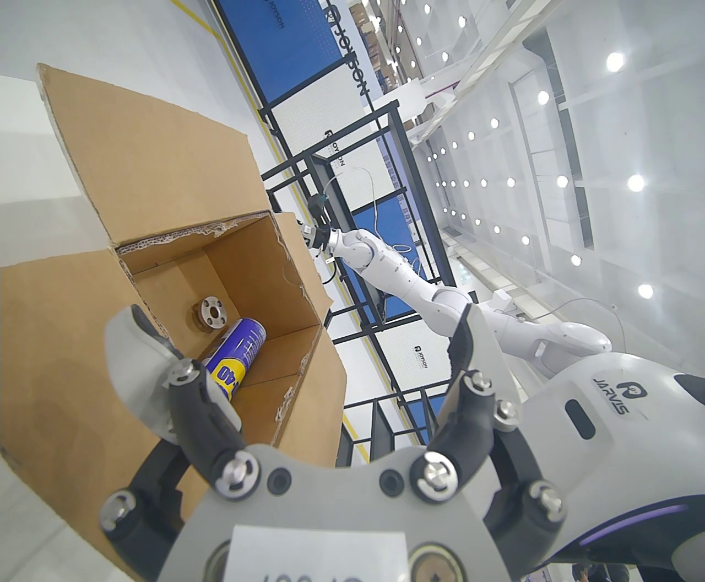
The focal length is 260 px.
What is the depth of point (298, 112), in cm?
279.8
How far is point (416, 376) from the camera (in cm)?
351.7
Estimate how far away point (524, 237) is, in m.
5.004
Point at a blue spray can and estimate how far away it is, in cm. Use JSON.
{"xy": [235, 357], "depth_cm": 38.3}
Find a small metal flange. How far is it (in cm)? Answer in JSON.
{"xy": [210, 312], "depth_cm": 43.7}
